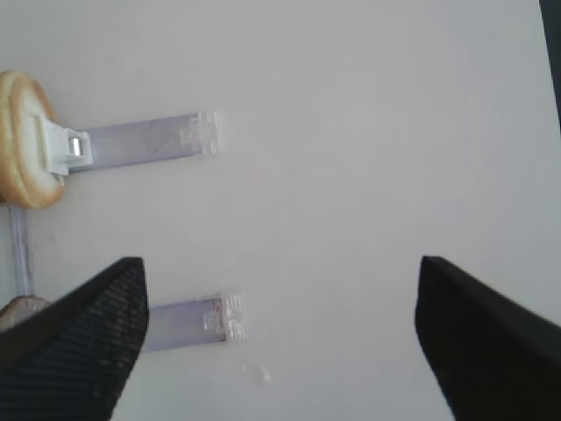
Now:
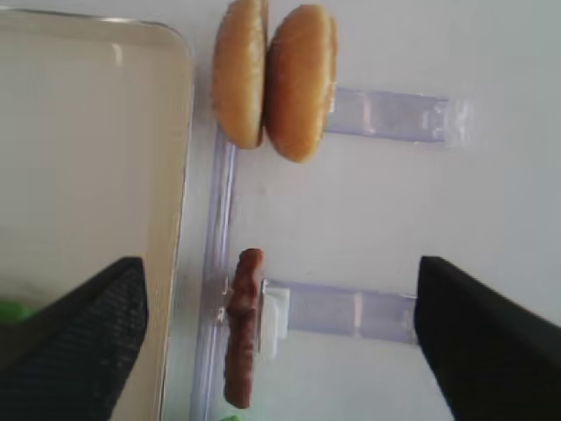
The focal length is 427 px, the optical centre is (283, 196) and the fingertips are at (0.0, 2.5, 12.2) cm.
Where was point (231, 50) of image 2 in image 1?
out of view
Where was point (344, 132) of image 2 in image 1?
[111, 166]
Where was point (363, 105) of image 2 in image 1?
[123, 138]
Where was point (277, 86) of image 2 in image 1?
out of view
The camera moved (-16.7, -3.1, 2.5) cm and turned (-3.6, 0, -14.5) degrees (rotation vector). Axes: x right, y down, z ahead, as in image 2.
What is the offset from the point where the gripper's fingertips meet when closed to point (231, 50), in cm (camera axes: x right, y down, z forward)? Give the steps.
In image 1: out of view, so can't triangulate
Estimated depth ~ 22.0 cm
Right of the camera = (x - centre x) * depth / focal length = (231 - 283) * 22.0 / 427 = -2.7 cm
Down from the camera = (y - centre y) * depth / focal length = (50 - 196) * 22.0 / 427 = -7.5 cm
Offset = (right, down, depth) - fingertips = (-2.7, -7.5, 22.0) - (0.0, 2.5, 12.2) = (-2.7, -10.0, 9.8) cm
Would closing now pinch that exact spot? no
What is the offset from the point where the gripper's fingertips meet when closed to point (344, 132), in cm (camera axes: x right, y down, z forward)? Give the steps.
In image 1: (111, 166)
Lens distortion: small
Without the rotation = (111, 166) rotated by (3.6, 0, 14.5) degrees = (126, 97)
Shift in x = 126 - 344 = -218 px
Pixels from centre = 126 - 283 = -157 px
Depth = (focal length * move right - pixels from centre * move ahead) / shift = (427 * (-16.7) - (-157) * 2.5) / (-218) = (-7130.9 - (-392.5)) / (-218) = -6738.4 / (-218) = 30.9 cm
Right of the camera = (x - centre x) * depth / focal length = (344 - 283) * 30.9 / 427 = 4.4 cm
Down from the camera = (y - centre y) * depth / focal length = (132 - 196) * 30.9 / 427 = -4.6 cm
Offset = (right, down, depth) - fingertips = (4.4, -4.6, 30.9) - (0.0, 2.5, 12.2) = (4.4, -7.1, 18.7) cm
Would closing now pinch that exact spot? no
